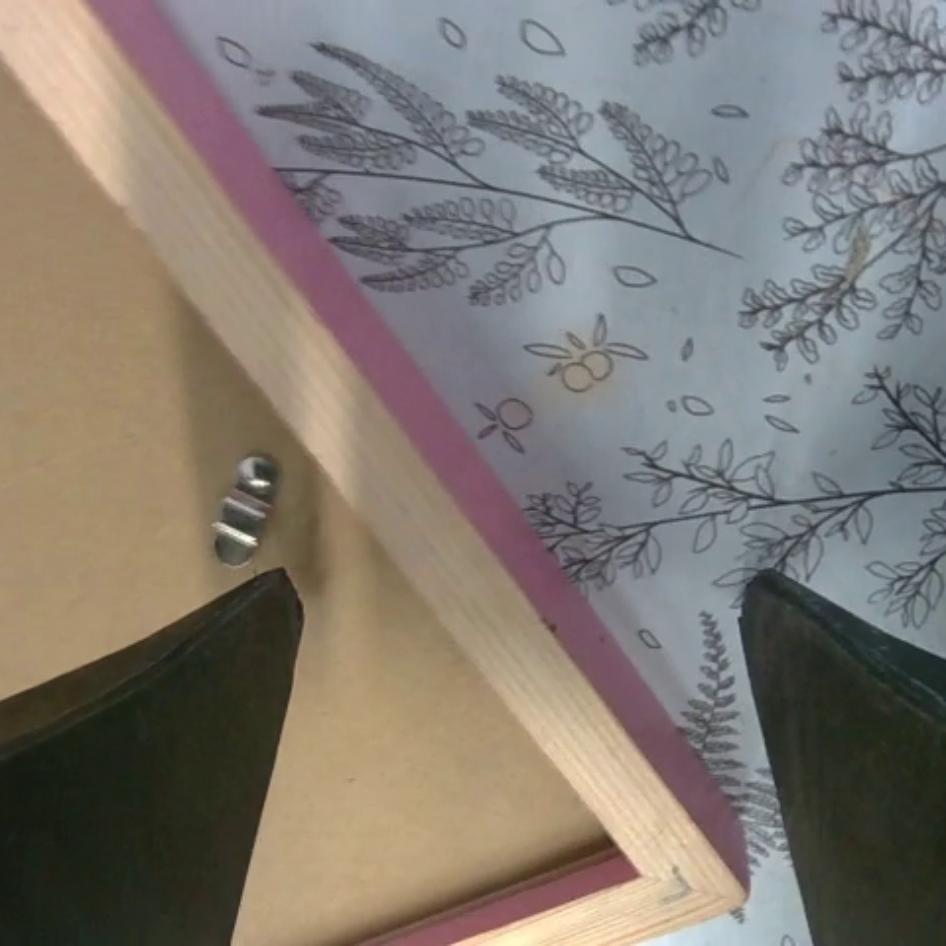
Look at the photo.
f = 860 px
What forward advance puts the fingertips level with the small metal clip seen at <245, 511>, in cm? Approximately 1.7 centimeters
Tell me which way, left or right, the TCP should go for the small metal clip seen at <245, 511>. Left
